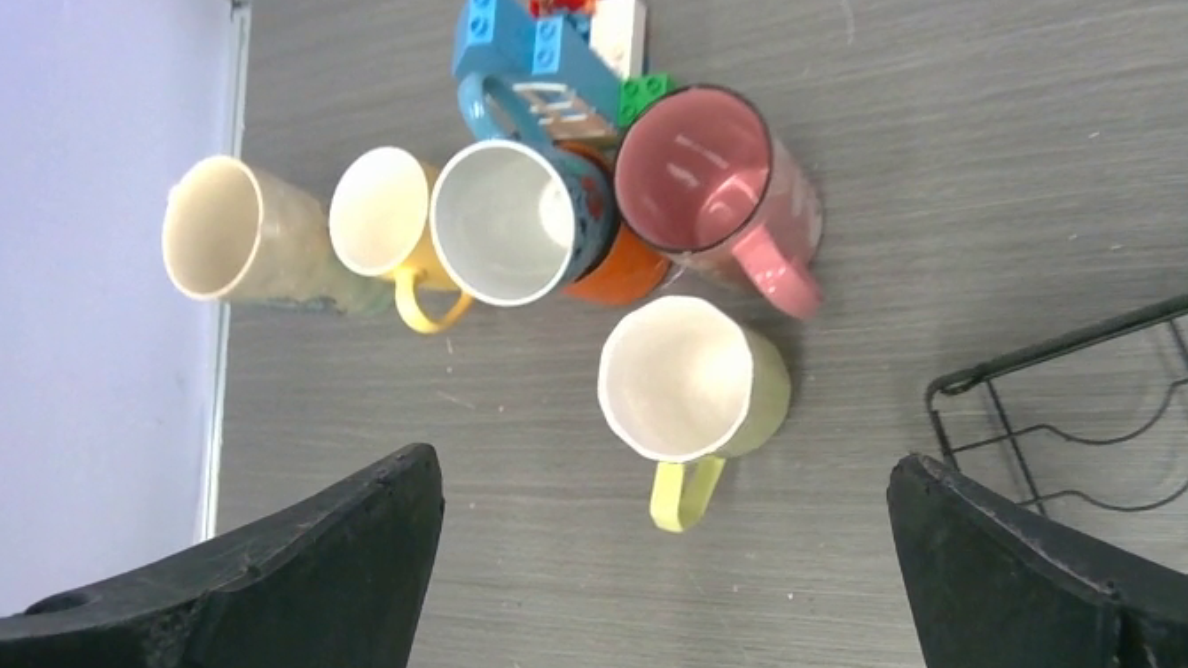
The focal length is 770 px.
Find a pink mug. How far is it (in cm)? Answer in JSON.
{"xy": [708, 183], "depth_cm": 48.1}
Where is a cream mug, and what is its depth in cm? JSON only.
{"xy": [229, 236], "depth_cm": 50.2}
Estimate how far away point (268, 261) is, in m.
0.47
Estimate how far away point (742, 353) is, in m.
0.38
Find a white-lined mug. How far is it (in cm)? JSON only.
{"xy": [502, 220], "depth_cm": 40.5}
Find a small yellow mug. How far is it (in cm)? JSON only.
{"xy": [382, 215], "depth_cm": 48.1}
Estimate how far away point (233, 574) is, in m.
0.08
